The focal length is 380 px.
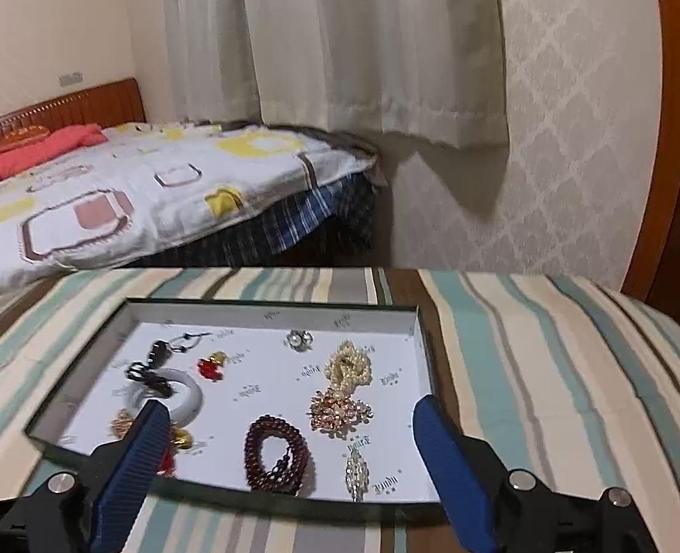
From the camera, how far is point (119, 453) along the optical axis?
76 millimetres

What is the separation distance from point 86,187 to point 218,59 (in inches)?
27.34

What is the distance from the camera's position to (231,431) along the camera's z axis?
27.7 cm

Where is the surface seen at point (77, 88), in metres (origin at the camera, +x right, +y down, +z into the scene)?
(-1.759, -1.380, 1.945)

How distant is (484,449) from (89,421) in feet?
1.088

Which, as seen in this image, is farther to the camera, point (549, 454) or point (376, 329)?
point (376, 329)

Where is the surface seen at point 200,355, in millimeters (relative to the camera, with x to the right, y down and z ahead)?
(-139, 78, 357)

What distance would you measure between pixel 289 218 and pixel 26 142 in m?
1.877

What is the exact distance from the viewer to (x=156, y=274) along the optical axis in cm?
54.6

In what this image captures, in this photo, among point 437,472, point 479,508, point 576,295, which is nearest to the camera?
point 479,508

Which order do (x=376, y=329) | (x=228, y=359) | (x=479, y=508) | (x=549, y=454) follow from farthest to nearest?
1. (x=376, y=329)
2. (x=228, y=359)
3. (x=549, y=454)
4. (x=479, y=508)

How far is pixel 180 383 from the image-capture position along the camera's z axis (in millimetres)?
322

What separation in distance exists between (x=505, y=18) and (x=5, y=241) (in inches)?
45.98

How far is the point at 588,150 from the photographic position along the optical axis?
2.060 feet

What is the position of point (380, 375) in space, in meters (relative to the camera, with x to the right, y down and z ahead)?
(0.038, 0.089, 0.337)

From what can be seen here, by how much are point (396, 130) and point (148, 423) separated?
3.128 ft

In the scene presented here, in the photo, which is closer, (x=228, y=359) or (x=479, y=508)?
(x=479, y=508)

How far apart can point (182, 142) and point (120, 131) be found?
125.4cm

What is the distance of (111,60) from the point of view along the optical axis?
2.045 m

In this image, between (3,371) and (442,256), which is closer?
(3,371)

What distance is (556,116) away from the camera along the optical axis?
0.649 meters

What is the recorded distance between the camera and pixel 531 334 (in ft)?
1.258

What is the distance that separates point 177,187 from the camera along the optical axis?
0.807 metres
